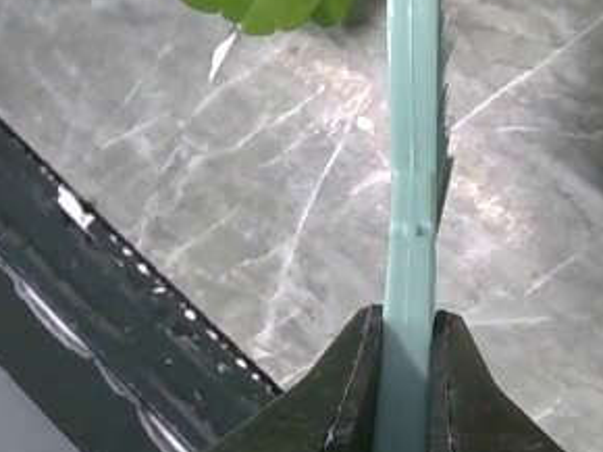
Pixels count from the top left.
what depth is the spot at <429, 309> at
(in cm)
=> 13.3
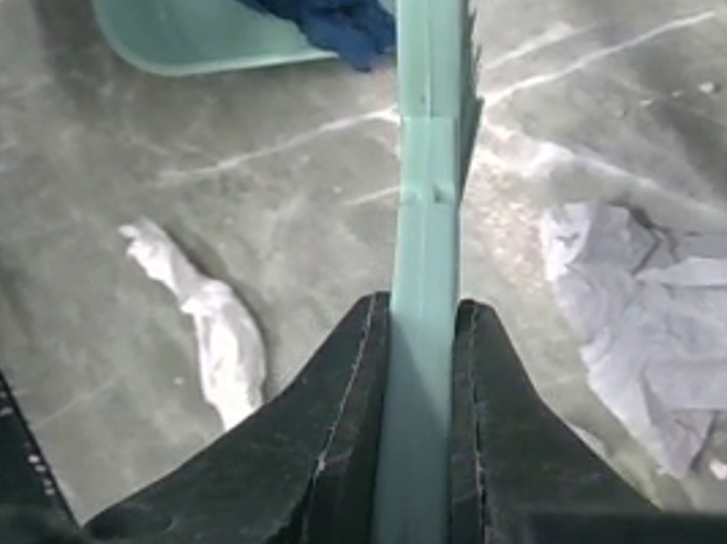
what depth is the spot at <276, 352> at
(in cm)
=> 43.0
